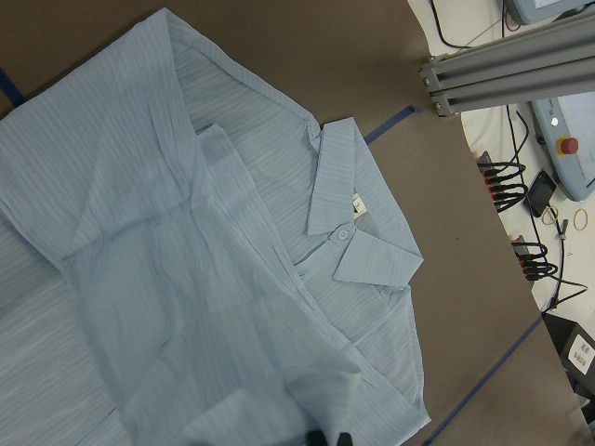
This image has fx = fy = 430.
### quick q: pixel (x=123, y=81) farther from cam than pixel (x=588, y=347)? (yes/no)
No

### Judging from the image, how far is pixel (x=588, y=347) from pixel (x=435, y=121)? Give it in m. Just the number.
0.550

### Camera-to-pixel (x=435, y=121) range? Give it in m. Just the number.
0.535

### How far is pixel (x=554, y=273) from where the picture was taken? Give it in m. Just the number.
0.832

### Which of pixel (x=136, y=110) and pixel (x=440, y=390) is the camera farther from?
pixel (x=440, y=390)

